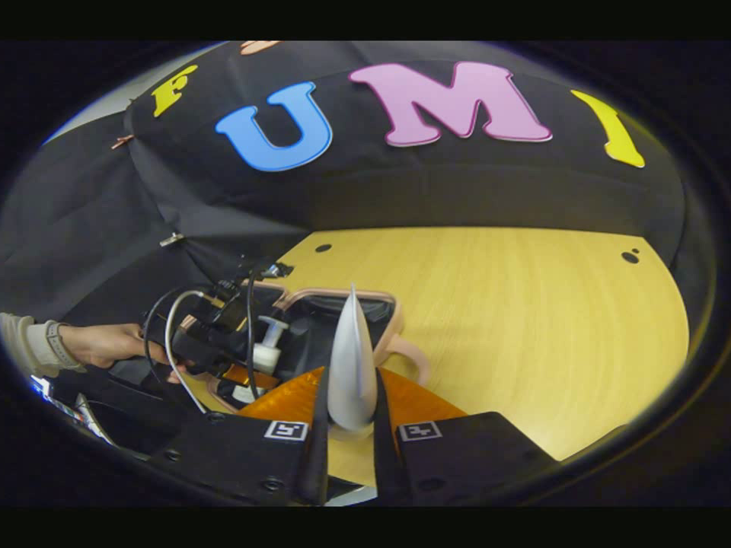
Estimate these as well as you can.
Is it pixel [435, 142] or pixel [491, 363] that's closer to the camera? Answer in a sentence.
Pixel [491, 363] is nearer.
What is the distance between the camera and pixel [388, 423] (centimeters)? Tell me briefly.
7.7 centimetres or so.
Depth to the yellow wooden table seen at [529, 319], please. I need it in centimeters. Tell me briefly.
Close to 32.0 centimetres.
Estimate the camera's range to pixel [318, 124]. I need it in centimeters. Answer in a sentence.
It's 47.7 centimetres away.
